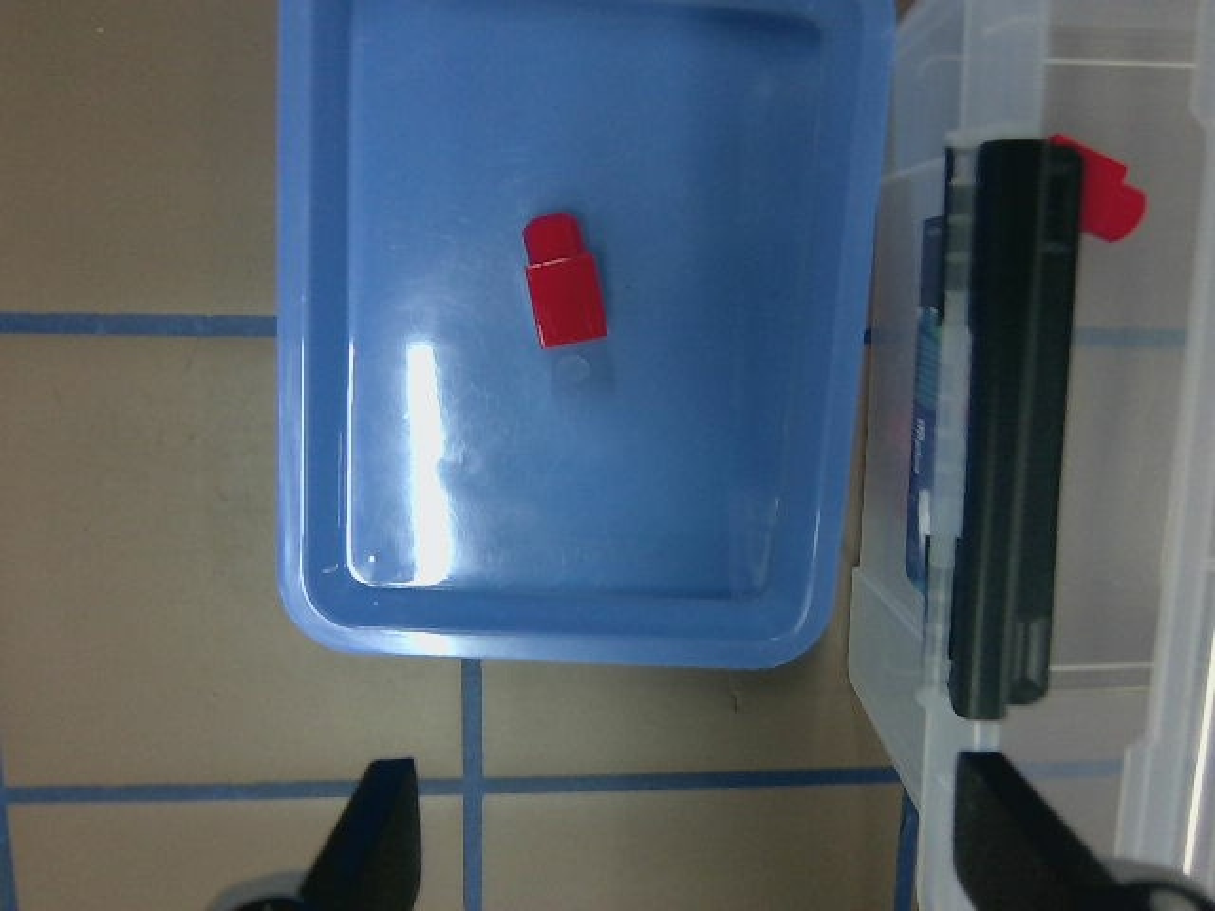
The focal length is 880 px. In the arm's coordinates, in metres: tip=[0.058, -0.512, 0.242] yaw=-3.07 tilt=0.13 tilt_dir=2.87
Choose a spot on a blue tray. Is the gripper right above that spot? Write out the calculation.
Blue tray: pixel (621, 498)
Where the gripper would land: (576, 498)
Error right in the picture ≈ 0.022 m
Error up in the picture ≈ -0.002 m
Picture right, in the arm's axes = (cos(yaw), sin(yaw)) = (cos(-3.07), sin(-3.07)) = (-0.997, -0.072)
Picture up, in the arm's axes = (-sin(yaw), cos(yaw)) = (0.072, -0.997)
Move = error right · picture right + error up · picture up = 0.022 · (-0.997, -0.072) + (-0.002) · (0.072, -0.997) = (-0.022, 0.000) m
Target = tip + move = (0.058, -0.512) + (-0.022, 0.000) = (0.036, -0.512) m
Distance to move = √((-0.022)² + 0.000²) = 0.022 m
Lined up (within 0.02 m)? 0.022 ≥ 0.02, so no
